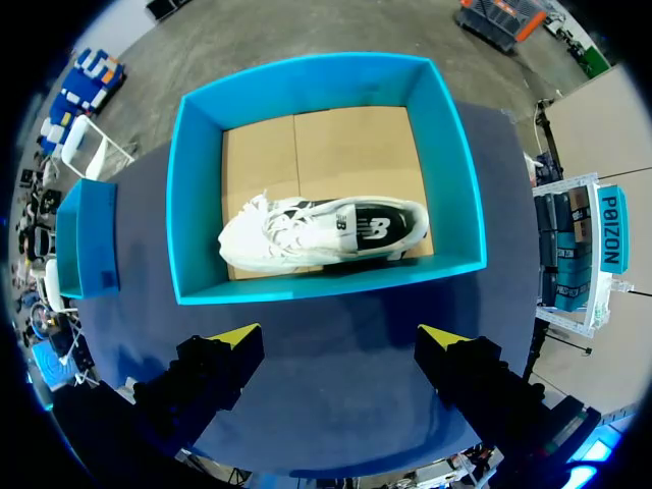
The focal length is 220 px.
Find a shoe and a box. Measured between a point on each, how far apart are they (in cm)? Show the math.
Shoe: at (275, 236), depth: about 25.2 cm
Box: at (336, 153), depth: about 33.4 cm
Offset in the image plane: about 16.3 cm
Depth offset = 33.4 - 25.2 = 8.2 cm
Total distance = sqrt(offset in the image plane^2 + depth offset^2) = sqrt(16.3^2 + 8.2^2) = 18.2 cm
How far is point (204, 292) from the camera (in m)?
0.226
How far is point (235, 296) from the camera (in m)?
0.202
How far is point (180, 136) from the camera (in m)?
0.204
